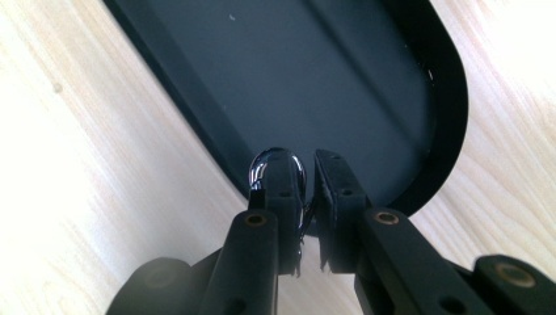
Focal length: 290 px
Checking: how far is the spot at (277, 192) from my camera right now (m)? Around 0.083 meters
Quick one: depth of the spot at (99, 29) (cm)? Around 18.3 centimeters
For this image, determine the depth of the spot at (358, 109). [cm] Around 19.4 centimeters
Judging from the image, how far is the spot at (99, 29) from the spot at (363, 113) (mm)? Around 183 millimeters
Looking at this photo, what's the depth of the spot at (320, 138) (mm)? Around 193 millimeters
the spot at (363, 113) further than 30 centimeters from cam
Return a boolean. False
